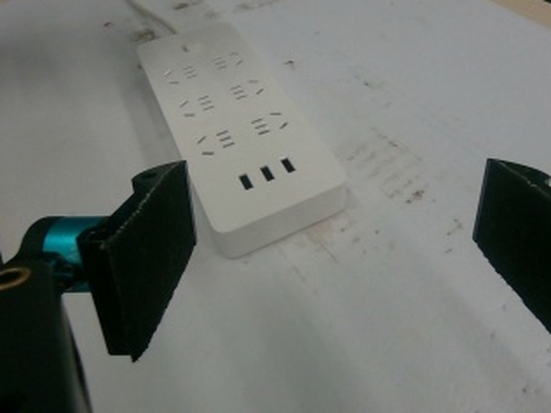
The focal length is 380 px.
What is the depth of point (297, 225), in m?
0.233
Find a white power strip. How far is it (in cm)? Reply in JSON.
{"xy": [267, 176], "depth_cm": 22.9}
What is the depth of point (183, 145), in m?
0.248
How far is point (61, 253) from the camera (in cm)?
7.8
